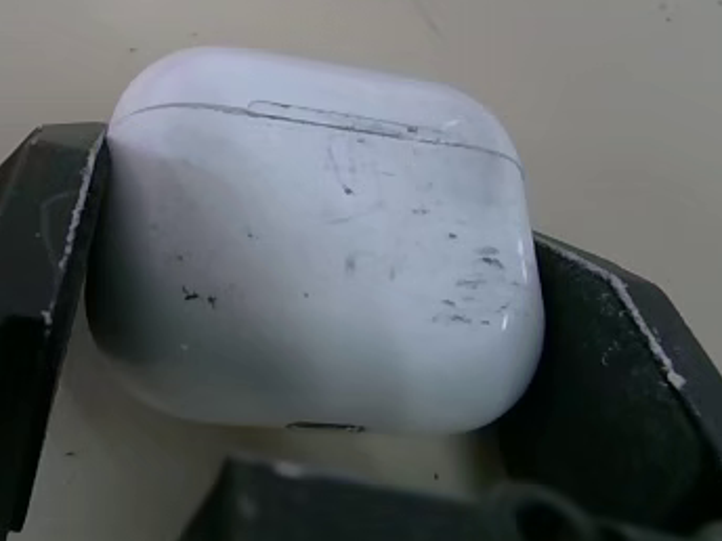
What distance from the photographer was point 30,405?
2.54 inches

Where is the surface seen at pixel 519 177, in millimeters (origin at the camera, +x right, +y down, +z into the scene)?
(17, -10, 93)

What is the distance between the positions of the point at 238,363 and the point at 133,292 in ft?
0.041

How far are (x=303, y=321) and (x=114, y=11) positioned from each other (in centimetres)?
5.2

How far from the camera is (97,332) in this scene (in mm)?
83

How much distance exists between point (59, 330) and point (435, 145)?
0.045 m

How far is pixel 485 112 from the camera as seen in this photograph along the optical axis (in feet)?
0.313

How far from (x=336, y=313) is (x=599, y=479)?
28 mm

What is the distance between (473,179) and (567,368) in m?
0.021

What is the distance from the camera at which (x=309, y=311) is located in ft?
0.264

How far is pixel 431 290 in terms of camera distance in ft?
0.274

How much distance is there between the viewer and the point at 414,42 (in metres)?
0.116

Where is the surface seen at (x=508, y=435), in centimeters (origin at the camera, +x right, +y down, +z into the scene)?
(1.5, 1.7, 9.3)

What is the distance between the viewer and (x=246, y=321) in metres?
0.080

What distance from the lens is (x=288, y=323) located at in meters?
0.080

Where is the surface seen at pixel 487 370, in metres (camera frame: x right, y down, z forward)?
(0.012, 0.010, 0.084)

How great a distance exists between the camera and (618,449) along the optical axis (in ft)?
0.261

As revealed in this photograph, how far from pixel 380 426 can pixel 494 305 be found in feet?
0.054
